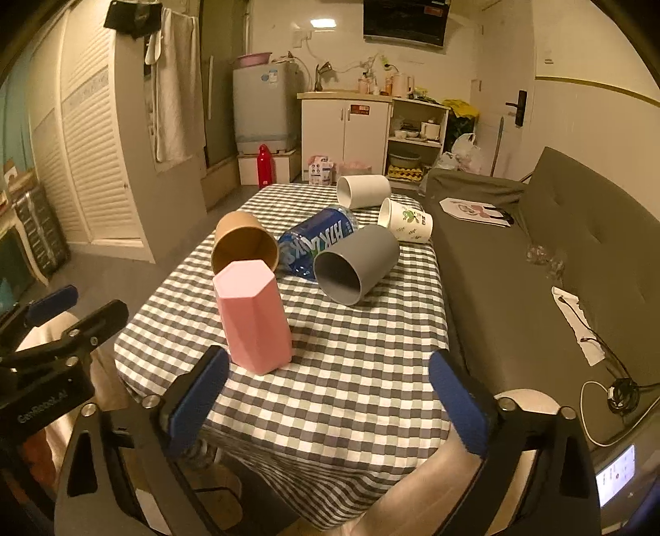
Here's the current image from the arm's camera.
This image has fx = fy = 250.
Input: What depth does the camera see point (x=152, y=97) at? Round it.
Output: 82cm
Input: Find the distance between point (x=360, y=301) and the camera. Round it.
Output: 31cm
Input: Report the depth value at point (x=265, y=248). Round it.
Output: 36cm
